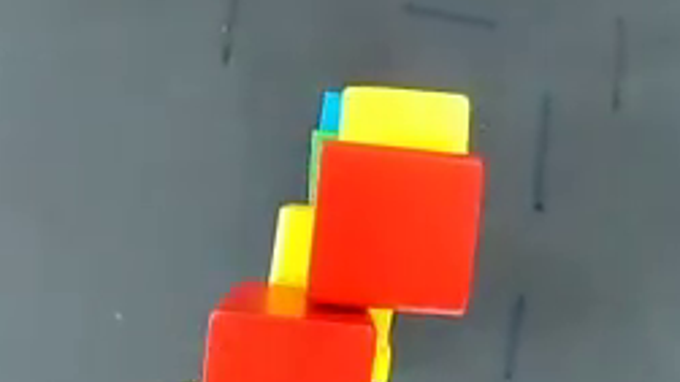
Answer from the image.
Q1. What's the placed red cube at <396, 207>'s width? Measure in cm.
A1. That'd be about 3 centimetres.

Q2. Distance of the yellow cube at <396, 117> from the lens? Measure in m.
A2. Somewhere near 0.13 metres.

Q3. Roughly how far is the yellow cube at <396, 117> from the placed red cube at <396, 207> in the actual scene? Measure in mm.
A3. Straight line: 34 millimetres.

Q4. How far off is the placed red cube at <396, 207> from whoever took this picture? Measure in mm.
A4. Around 102 millimetres.

